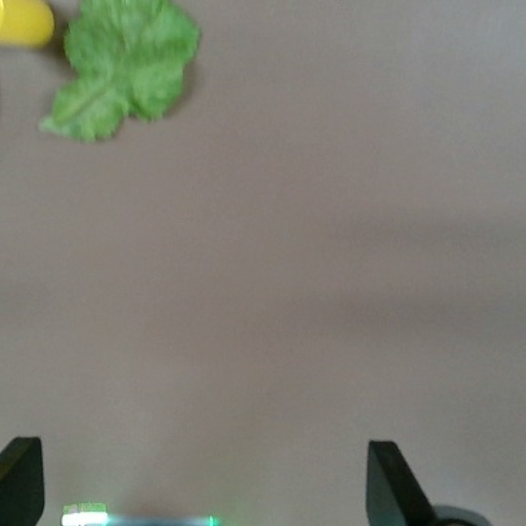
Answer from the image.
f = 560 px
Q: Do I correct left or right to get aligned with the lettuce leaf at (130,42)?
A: Left, that's it.
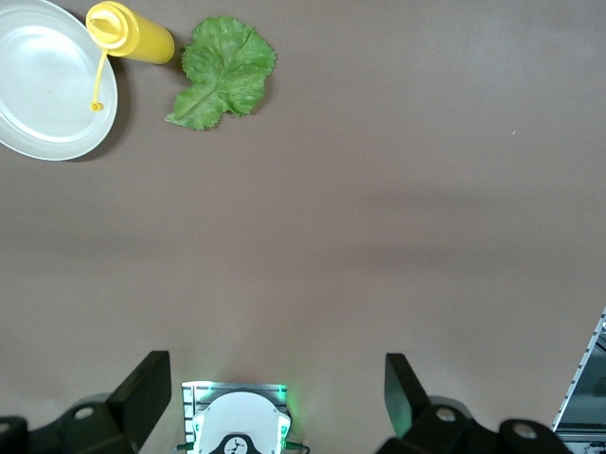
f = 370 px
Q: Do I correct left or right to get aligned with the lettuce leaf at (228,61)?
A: Left, that's it.
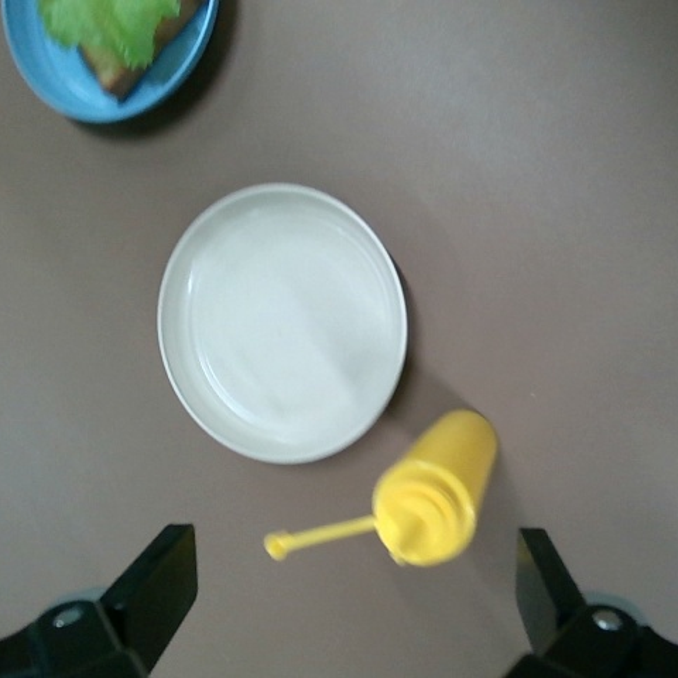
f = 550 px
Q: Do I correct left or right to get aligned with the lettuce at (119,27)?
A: Left, that's it.
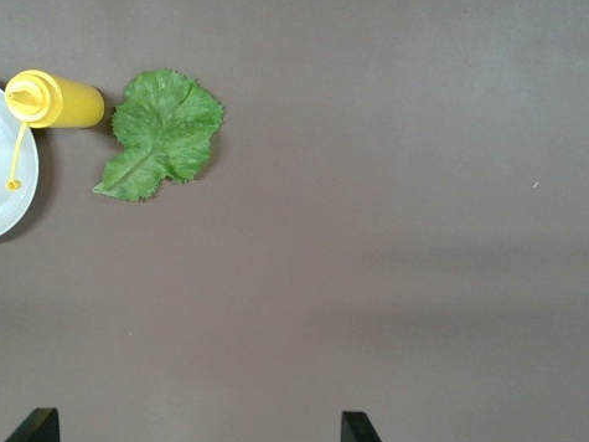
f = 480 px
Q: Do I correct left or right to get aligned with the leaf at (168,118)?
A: Left, that's it.
